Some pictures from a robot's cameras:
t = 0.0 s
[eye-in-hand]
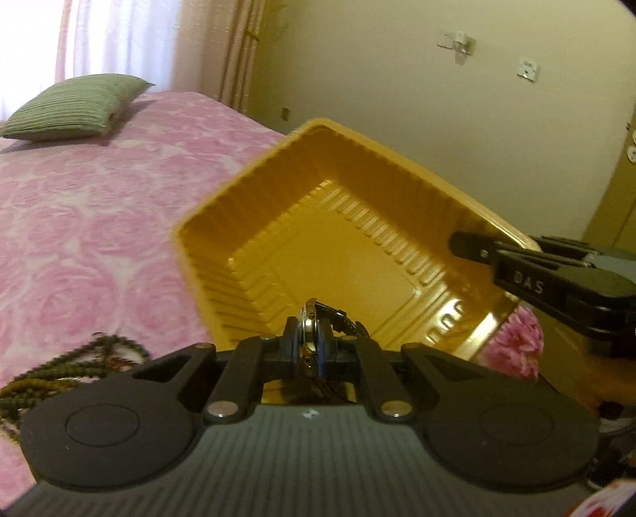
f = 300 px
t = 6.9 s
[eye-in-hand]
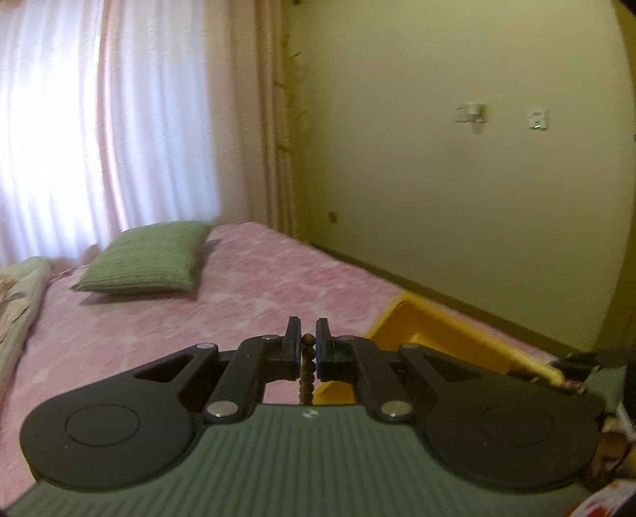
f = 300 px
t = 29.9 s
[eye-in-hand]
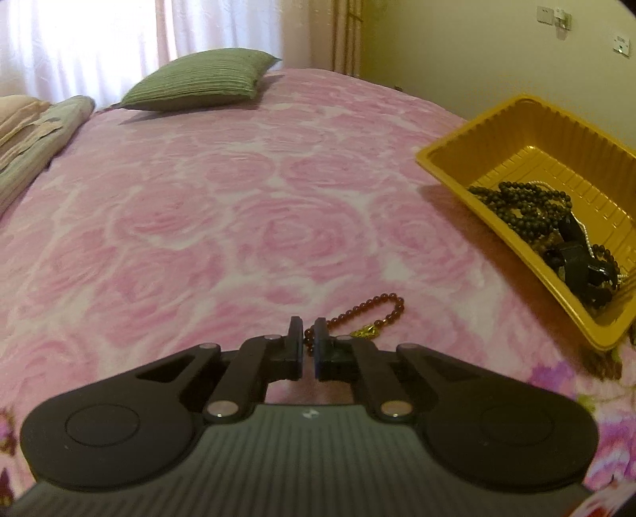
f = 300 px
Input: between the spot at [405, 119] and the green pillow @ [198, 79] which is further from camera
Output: the green pillow @ [198, 79]
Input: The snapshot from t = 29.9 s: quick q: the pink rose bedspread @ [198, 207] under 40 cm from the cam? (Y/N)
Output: Y
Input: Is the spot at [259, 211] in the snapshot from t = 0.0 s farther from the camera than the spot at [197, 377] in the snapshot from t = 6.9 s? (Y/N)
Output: Y
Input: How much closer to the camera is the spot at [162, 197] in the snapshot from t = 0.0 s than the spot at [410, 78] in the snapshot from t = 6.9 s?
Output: 89.7 cm
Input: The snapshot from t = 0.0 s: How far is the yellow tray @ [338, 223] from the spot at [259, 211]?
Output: 8.6 cm
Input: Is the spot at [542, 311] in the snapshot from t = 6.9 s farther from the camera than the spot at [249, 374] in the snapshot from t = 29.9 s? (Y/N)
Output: Y
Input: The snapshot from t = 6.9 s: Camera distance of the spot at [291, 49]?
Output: 181.2 cm
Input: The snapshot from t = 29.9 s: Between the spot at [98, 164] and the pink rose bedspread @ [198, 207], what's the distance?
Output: 33.8 cm
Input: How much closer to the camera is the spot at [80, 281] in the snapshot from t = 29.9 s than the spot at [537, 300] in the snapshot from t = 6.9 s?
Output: 86.8 cm
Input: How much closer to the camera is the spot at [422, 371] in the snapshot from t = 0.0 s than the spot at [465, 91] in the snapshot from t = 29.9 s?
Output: 120.7 cm
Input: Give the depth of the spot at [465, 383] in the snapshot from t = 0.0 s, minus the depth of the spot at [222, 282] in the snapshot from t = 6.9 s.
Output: -77.3 cm
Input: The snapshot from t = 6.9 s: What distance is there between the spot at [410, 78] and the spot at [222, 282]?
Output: 133.9 cm
